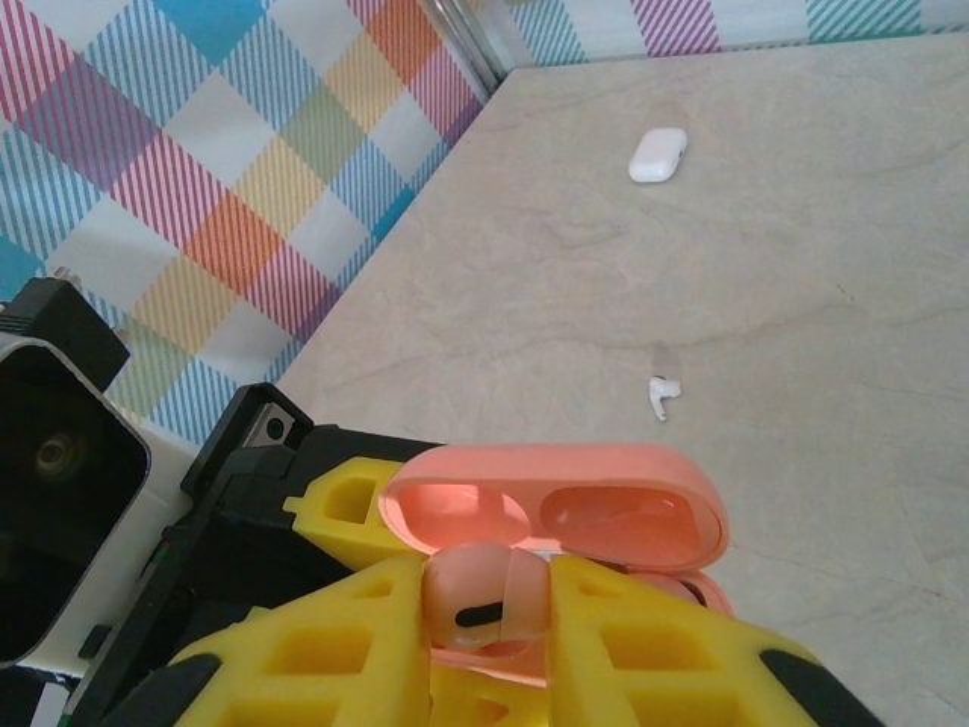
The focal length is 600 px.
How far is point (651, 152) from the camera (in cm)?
54.7
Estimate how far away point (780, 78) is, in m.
0.539
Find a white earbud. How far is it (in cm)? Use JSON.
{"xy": [660, 393], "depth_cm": 42.7}
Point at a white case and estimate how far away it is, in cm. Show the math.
Position in the image: (659, 155)
Endpoints: (644, 183), (672, 128)
Span in pixels = sqrt((672 - 644)**2 + (183 - 128)**2) = 62 px
Real span ~ 5.8 cm
Depth = focal length * real span / span in pixels = 600 * 5.8 / 62 = 56.1 cm
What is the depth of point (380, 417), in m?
0.579
